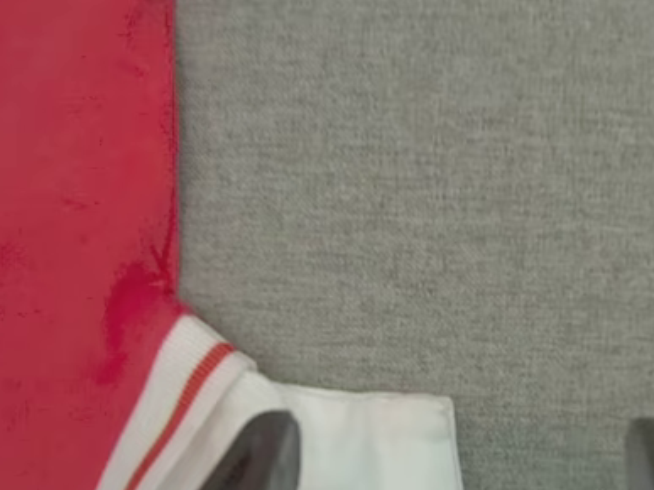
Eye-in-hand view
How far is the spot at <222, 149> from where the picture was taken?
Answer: Around 20 cm.
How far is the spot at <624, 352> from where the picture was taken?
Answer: Around 17 cm.
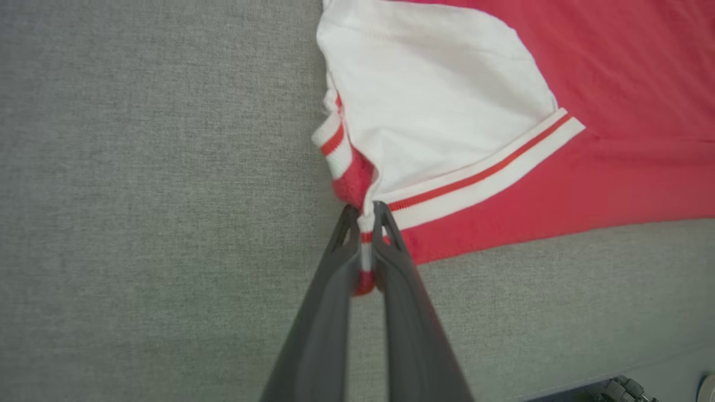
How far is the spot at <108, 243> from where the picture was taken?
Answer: Around 11 cm.
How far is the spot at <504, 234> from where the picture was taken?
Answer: Around 15 cm.
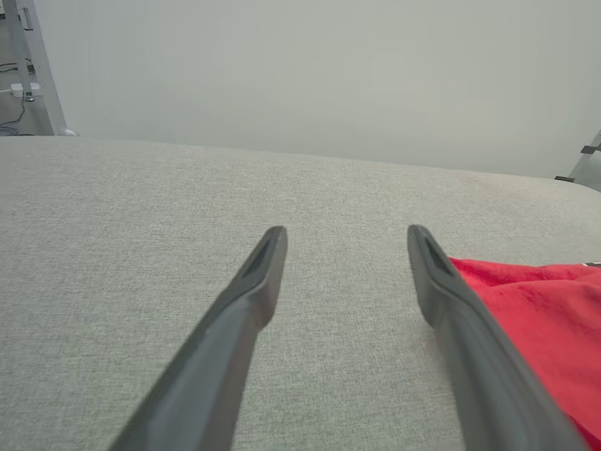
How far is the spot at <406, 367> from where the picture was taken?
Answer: Around 20 cm.
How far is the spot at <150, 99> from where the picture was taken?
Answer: Around 61 cm.
